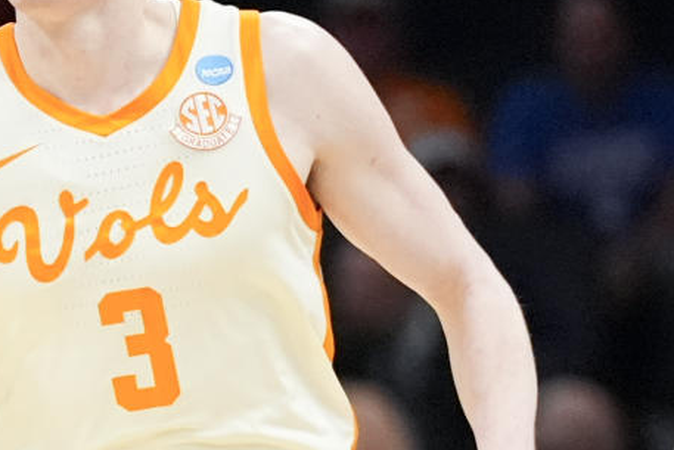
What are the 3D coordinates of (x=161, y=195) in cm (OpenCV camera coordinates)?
(-28, -5, 767)

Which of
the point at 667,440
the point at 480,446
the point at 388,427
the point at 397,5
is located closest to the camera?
the point at 480,446

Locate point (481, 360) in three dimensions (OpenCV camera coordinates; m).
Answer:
(0.23, 0.22, 7.79)

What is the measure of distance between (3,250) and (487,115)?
1366 centimetres

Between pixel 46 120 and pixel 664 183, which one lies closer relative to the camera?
pixel 46 120

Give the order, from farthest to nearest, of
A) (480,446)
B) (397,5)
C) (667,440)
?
(397,5), (667,440), (480,446)

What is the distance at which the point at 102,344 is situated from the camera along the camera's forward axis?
7518mm

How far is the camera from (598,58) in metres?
20.3

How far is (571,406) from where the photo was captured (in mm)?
16299

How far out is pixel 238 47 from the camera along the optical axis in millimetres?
8028

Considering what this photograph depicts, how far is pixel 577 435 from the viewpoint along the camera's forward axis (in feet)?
53.2

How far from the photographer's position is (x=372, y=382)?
16967 mm

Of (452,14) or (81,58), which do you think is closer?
(81,58)

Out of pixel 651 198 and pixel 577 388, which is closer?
pixel 577 388

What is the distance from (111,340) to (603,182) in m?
12.9

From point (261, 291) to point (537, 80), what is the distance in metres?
13.2

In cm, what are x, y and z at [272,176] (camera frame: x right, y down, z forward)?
(-10, -8, 775)

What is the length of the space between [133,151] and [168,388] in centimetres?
46

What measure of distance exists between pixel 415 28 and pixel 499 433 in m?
14.1

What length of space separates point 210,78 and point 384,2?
41.8 feet

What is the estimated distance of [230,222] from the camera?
7627mm

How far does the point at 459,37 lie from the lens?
21.7 metres

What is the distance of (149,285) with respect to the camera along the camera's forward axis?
297 inches
